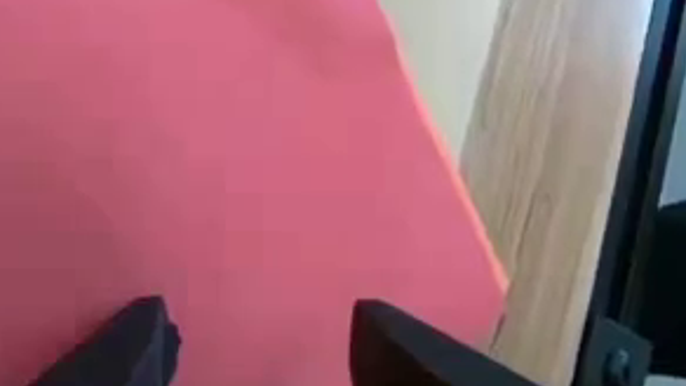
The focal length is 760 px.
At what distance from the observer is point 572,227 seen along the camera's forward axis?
0.204 metres

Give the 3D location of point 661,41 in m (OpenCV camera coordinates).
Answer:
(0.088, -0.043, 0.236)

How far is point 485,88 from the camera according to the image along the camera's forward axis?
0.588 feet

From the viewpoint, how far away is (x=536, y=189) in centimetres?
19.3

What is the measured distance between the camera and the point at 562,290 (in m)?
0.201

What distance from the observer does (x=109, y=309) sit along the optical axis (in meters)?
0.110

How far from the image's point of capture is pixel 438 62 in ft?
0.550

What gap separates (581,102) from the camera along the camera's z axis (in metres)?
0.206

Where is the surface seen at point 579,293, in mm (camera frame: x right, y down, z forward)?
(58, 25, 207)

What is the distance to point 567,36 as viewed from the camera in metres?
0.202

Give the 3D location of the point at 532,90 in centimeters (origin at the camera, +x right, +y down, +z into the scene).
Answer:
(4.3, -2.4, 19.2)

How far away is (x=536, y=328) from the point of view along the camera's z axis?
0.194 meters
